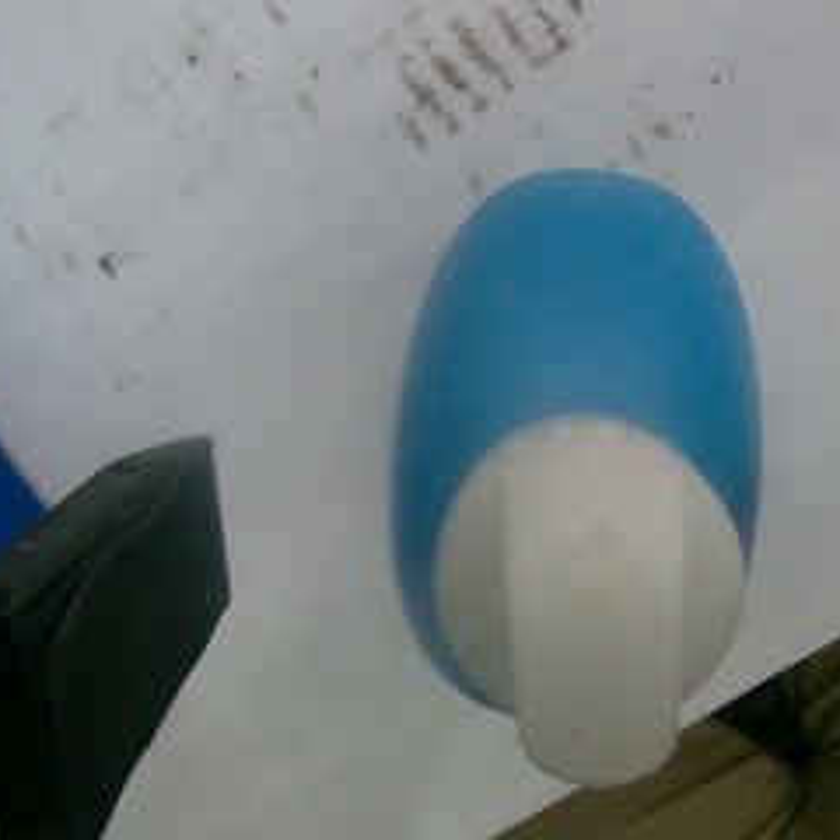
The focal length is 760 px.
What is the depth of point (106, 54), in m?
0.255
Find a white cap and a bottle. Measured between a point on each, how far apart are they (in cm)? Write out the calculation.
White cap: pixel (589, 551), depth ~ 7.1 cm
Bottle: pixel (579, 425), depth ~ 7.9 cm
Gap across the image ~ 1.2 cm
Depth gap = 7.9 - 7.1 = 0.8 cm
Distance = sqrt(gap across the image**2 + depth gap**2) = sqrt(1.2**2 + 0.8**2) = 1.4 cm
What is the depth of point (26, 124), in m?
0.260
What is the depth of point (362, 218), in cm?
25.9
